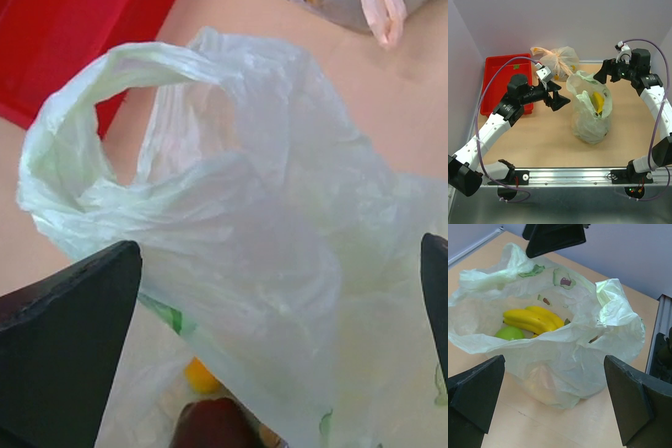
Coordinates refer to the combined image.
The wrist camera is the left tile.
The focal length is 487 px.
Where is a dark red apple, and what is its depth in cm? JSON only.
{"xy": [214, 441], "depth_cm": 34.7}
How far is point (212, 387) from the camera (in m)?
0.40
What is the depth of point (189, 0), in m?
0.56
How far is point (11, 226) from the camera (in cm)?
56.1
